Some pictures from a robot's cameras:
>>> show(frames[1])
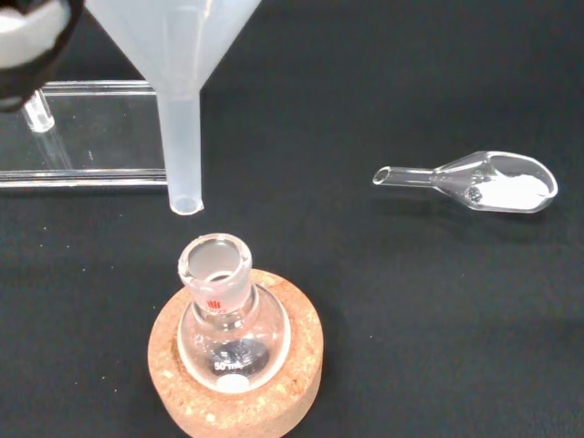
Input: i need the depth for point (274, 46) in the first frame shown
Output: roughly 45.3 centimetres
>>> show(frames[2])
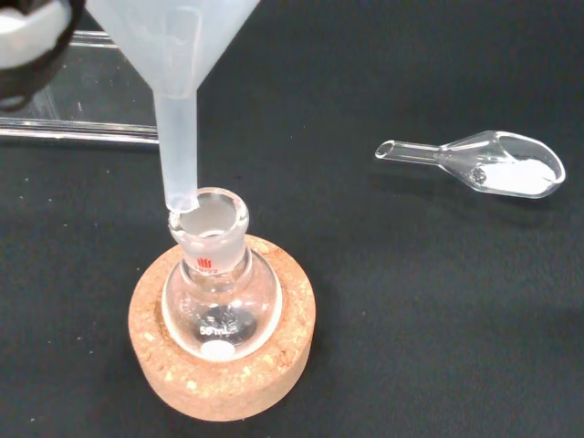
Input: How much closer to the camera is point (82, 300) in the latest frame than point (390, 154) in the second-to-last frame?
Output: 10.5 centimetres
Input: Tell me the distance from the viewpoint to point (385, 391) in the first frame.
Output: roughly 26.7 centimetres
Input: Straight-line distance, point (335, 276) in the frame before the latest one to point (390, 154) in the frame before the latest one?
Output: roughly 10.6 centimetres
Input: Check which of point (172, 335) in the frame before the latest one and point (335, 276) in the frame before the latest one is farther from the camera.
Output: point (335, 276) in the frame before the latest one
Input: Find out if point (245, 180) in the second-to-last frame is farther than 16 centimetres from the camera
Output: yes
